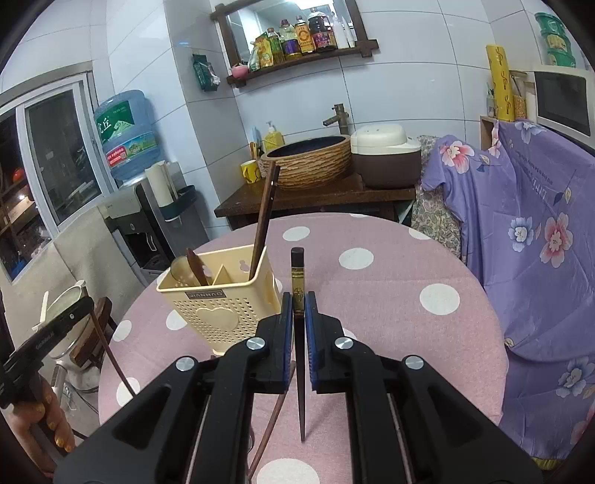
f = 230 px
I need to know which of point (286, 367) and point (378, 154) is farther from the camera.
Point (378, 154)
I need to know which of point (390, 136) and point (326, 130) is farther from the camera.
Point (326, 130)
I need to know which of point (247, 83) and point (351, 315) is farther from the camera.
Point (247, 83)
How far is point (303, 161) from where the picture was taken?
0.747m
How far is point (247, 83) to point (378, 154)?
0.863m
